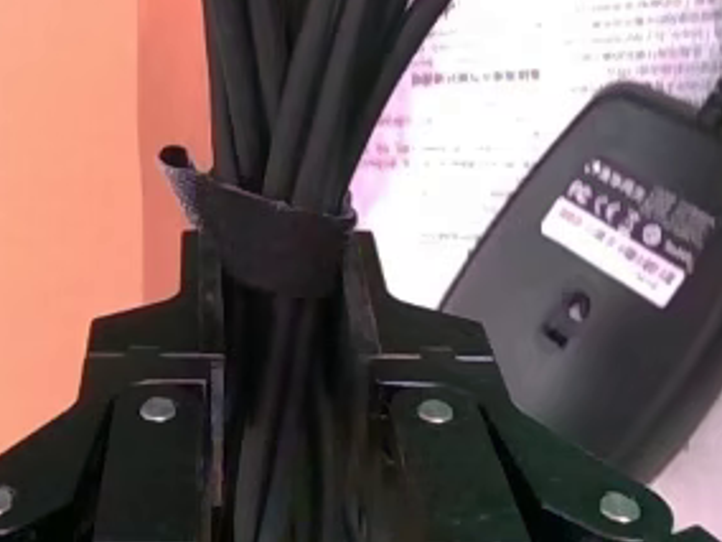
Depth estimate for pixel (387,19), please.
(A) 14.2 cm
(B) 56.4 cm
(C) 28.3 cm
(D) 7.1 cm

(A)

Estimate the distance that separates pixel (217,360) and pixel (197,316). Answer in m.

0.012 m

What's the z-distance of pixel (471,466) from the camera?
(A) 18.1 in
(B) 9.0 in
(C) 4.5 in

(C)

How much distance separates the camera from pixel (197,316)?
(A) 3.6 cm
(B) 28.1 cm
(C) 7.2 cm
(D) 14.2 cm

(D)

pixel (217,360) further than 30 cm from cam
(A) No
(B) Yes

(A)

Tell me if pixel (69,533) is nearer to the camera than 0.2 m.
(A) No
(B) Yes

(B)

